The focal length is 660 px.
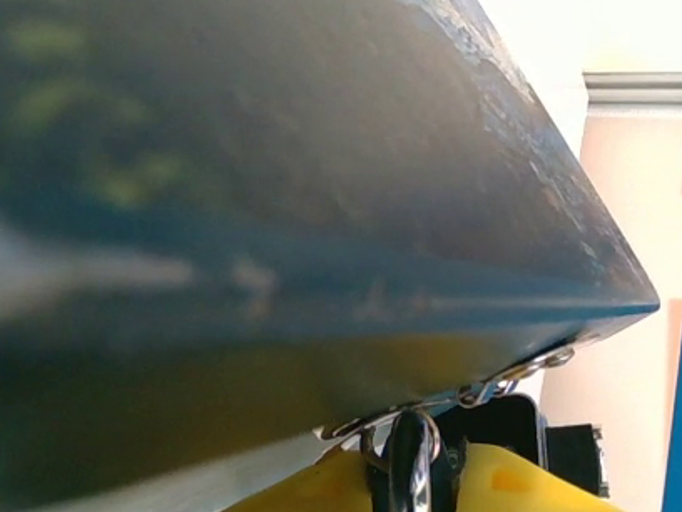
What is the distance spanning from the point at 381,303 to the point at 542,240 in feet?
0.13

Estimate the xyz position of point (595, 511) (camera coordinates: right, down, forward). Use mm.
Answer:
(28, 28, 70)

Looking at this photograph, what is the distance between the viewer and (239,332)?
0.163ft

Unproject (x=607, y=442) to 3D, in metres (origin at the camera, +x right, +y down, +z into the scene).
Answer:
(0.273, 0.191, 0.651)

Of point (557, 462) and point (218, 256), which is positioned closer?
point (218, 256)

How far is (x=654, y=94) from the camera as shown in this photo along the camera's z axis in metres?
0.72

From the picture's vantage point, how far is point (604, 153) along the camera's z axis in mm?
747

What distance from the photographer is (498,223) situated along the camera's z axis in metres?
0.08

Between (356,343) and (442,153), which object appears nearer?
(356,343)

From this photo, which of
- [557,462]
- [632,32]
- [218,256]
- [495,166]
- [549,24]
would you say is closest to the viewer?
[218,256]

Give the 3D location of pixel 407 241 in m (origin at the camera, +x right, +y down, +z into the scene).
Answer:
(0.007, -0.001, 0.066)

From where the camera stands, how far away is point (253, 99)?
0.06m

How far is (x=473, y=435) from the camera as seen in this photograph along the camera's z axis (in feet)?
0.73

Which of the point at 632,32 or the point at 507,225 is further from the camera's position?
the point at 632,32

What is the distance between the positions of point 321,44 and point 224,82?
17 millimetres

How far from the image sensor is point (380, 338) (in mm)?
62

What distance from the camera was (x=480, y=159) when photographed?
8.8cm

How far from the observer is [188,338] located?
48mm

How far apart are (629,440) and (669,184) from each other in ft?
0.93

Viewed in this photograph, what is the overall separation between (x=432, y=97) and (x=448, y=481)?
0.05m

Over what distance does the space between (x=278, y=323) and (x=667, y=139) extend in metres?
0.78

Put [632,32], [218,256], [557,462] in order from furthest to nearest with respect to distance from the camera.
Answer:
[632,32] > [557,462] > [218,256]

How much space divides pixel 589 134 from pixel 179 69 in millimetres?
787
